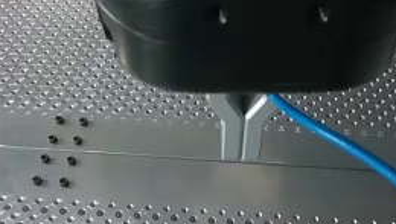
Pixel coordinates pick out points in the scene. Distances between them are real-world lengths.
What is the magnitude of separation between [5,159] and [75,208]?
11.3 centimetres

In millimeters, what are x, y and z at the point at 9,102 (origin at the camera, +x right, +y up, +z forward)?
(-242, 11, 603)

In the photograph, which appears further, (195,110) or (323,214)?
(195,110)

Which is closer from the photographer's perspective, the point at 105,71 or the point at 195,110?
the point at 195,110

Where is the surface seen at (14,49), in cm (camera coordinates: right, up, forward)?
(-26.2, 8.9, 67.2)

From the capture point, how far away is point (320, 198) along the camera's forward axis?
504 mm

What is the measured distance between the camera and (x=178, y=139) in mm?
561

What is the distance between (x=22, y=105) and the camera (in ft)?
1.963

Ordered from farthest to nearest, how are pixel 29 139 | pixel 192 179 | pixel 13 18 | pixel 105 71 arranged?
pixel 13 18 → pixel 105 71 → pixel 29 139 → pixel 192 179

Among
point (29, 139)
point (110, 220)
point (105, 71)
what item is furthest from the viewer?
point (105, 71)

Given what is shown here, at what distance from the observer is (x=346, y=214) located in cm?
49.2

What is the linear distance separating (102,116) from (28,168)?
10.9 cm

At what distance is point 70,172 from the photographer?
528 mm

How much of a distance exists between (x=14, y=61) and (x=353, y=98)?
18.36 inches

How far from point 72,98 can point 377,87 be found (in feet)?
1.327

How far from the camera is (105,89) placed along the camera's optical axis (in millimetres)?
618

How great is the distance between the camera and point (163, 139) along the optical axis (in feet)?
1.839

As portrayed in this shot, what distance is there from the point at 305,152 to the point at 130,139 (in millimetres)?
211

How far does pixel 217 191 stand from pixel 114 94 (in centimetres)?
19.7

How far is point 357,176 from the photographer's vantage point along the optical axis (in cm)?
52.5

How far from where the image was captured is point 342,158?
1.782 feet

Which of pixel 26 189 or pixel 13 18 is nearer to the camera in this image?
pixel 26 189

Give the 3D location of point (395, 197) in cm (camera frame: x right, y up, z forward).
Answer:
(21.8, -9.4, 50.6)
